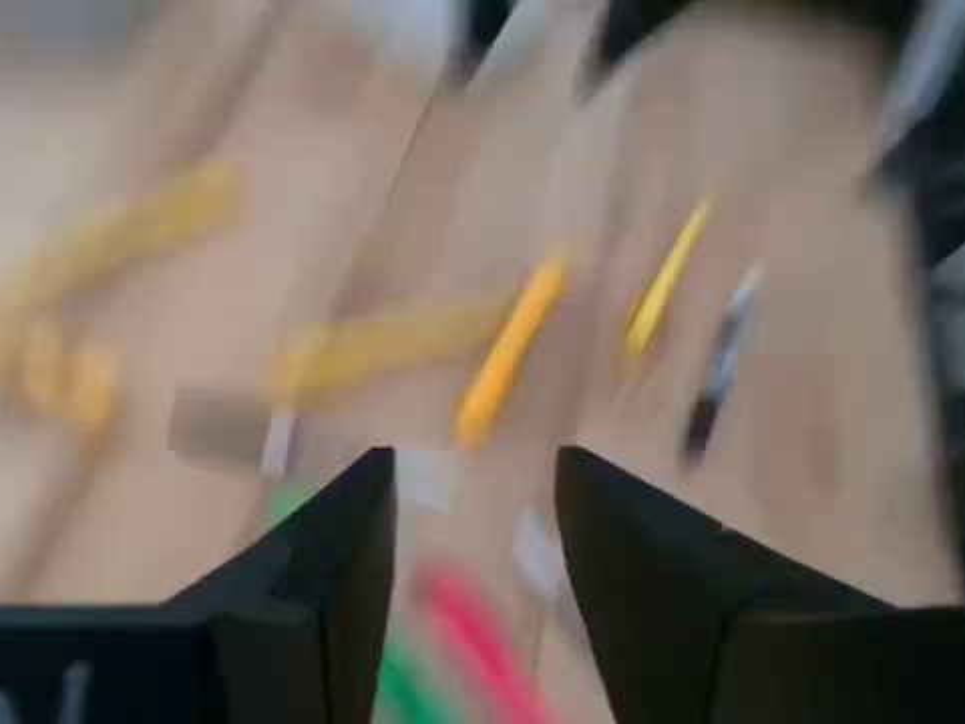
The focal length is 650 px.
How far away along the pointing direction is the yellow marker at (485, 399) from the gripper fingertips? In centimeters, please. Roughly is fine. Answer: 20
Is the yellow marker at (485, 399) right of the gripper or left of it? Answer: right
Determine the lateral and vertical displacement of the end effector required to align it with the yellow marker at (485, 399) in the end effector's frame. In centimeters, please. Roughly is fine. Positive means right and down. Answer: (2, 7)
